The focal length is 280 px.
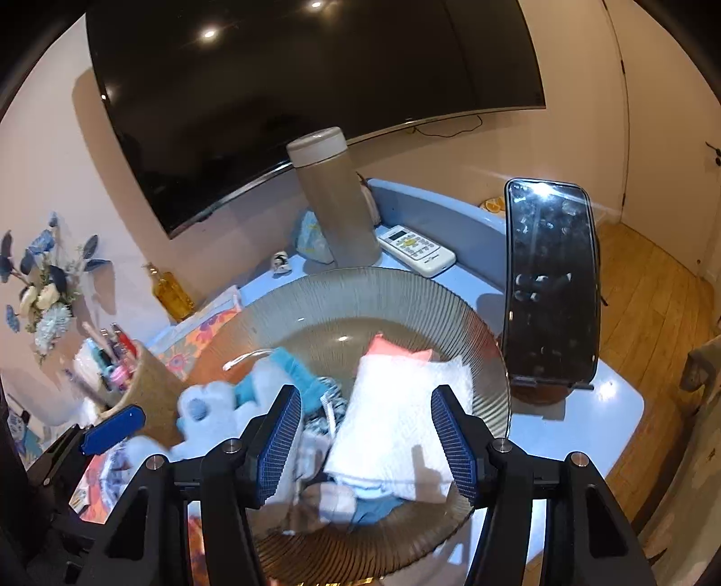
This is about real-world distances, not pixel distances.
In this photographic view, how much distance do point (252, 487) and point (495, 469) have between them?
0.069m

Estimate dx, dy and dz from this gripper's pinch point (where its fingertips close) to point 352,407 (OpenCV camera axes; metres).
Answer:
(-0.010, 0.032, 0.081)

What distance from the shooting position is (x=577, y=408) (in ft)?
0.580

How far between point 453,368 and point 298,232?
365 mm

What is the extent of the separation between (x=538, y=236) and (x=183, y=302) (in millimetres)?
535

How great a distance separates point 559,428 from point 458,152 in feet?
2.145

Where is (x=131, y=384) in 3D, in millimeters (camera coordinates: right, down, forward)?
(-195, 55, 168)

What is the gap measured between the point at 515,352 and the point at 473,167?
0.653 meters

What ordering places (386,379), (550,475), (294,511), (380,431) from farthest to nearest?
(386,379) → (380,431) → (294,511) → (550,475)

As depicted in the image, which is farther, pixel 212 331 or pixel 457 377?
pixel 212 331

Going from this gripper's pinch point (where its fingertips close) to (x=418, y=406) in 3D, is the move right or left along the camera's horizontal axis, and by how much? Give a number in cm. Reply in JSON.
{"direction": "right", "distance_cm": 4.0}

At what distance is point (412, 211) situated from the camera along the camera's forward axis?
0.378 m

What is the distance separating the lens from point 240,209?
1.424ft

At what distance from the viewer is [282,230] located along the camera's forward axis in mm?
496

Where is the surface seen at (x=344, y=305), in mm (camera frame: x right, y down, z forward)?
(-21, -15, 302)

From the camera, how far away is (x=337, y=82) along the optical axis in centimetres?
30.1

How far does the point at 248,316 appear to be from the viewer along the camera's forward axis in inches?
10.80

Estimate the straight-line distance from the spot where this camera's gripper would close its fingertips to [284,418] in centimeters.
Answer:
4.5

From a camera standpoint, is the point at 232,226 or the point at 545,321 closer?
the point at 545,321

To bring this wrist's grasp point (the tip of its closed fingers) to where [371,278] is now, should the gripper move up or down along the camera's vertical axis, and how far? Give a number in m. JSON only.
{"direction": "up", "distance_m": 0.077}

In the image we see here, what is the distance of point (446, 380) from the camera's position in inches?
8.24

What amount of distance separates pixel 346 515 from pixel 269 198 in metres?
0.487

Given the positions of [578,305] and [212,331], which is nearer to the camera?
[578,305]

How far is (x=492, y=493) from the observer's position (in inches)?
2.39

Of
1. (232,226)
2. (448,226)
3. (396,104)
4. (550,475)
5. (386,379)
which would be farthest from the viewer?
(232,226)

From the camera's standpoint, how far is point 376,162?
50.2cm

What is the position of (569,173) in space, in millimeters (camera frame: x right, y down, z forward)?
(908, -643, 848)
